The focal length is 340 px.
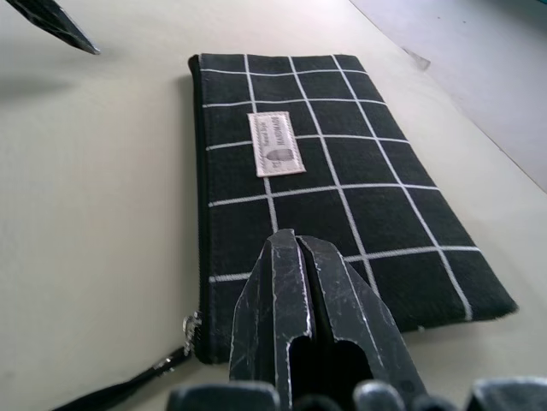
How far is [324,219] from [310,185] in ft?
0.09

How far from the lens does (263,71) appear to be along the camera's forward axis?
0.796ft

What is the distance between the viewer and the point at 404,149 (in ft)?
0.66

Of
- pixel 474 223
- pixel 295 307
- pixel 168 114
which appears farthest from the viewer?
pixel 168 114

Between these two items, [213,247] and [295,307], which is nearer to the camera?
[295,307]

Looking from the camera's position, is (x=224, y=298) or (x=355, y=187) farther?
(x=355, y=187)

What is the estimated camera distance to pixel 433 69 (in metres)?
0.27

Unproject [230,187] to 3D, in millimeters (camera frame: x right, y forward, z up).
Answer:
(-20, 173, 9)

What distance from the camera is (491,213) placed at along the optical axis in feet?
0.59

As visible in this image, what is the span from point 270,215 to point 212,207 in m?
0.03

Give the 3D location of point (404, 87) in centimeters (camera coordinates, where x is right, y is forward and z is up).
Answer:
(10.3, 25.4, 9.0)

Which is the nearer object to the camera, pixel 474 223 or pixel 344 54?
pixel 474 223

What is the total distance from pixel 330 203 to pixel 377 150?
58 mm

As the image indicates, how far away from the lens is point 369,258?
0.14m

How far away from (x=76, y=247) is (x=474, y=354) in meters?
0.19

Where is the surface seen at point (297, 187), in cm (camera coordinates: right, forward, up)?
(1.5, 17.6, 1.0)

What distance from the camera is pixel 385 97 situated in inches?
9.68

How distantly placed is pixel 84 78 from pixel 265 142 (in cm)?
16.8

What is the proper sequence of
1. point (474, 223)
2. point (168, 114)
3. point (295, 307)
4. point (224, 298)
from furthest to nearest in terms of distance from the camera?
point (168, 114), point (474, 223), point (224, 298), point (295, 307)

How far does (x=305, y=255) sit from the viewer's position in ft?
0.26

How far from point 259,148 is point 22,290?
135 mm

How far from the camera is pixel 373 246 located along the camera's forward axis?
0.483 feet

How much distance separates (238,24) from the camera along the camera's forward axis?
32.1 cm
